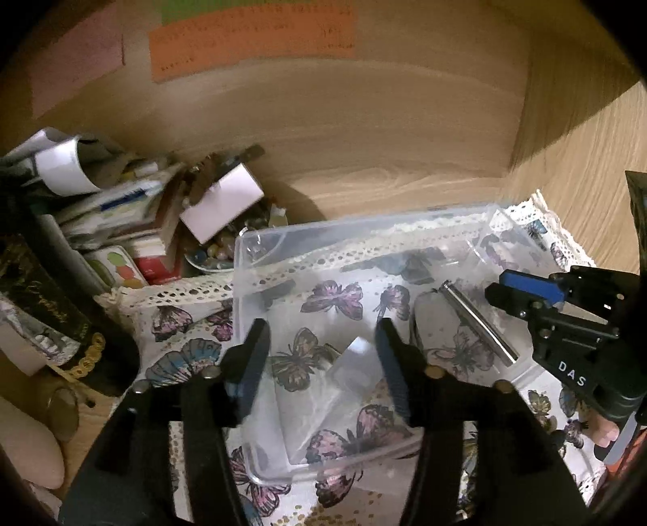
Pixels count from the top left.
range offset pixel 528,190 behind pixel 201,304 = 12 cm.
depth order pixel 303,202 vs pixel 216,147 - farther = Pixel 303,202.
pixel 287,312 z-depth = 21 cm.
